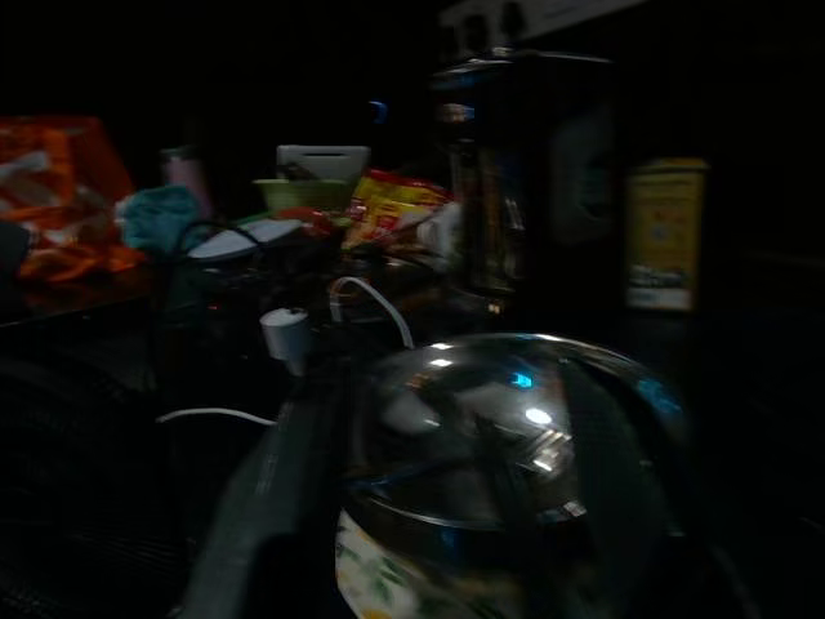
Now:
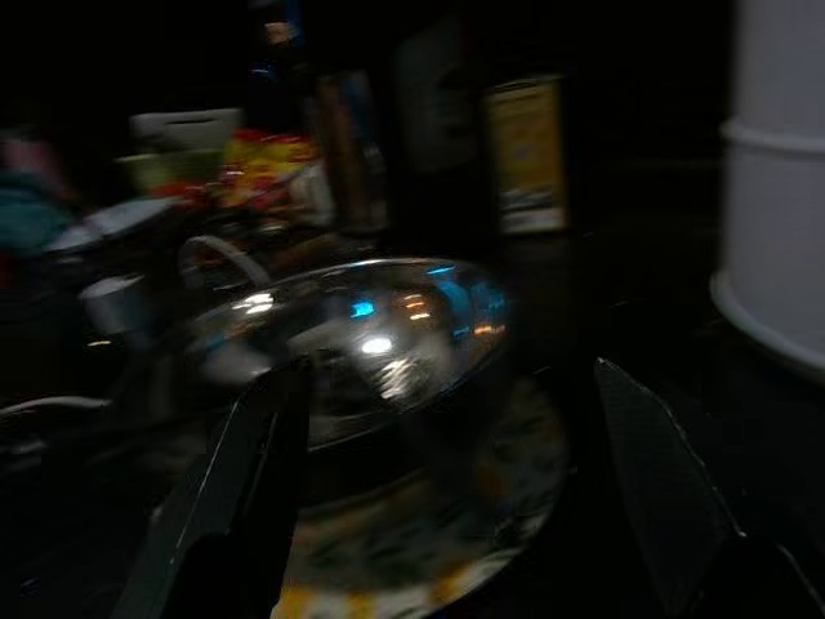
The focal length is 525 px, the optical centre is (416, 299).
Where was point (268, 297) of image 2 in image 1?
[441, 353]
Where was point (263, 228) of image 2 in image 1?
[390, 268]
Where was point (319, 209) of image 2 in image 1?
[438, 253]
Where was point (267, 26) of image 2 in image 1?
[447, 106]
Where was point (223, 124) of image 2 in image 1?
[351, 160]
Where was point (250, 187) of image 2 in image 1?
[375, 223]
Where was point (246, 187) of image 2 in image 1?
[371, 223]
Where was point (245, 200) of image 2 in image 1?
[369, 234]
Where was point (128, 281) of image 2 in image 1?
[297, 316]
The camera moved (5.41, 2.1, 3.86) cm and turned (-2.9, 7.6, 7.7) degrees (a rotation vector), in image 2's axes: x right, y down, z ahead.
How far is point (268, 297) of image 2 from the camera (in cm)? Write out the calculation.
Match in image 1: (441, 353)
Lens distortion: small
With the camera's turn undone = (441, 353) rotated by (2.9, -7.6, -7.7) degrees = (377, 327)
Parallax in x = 377 - 268 = 109 px
Pixels from centre = 377 - 416 = -39 px
Depth = (focal length × move right - pixels from centre × move ahead) / parallax = (525 × 5.41 - (-39) × 3.86) / 109 = (2840.25 - (-150.54)) / 109 = 2990.79 / 109 = 27.4 cm
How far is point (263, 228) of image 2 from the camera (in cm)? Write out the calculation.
Match in image 1: (390, 268)
Lens distortion: small
With the camera's turn undone = (390, 268) rotated by (2.9, -7.6, -7.7) degrees = (313, 249)
Parallax in x = 313 - 263 = 50 px
Pixels from centre = 313 - 416 = -103 px
Depth = (focal length × move right - pixels from centre × move ahead) / parallax = (525 × 5.41 - (-103) × 3.86) / 50 = (2840.25 - (-397.58)) / 50 = 3237.83 / 50 = 64.8 cm
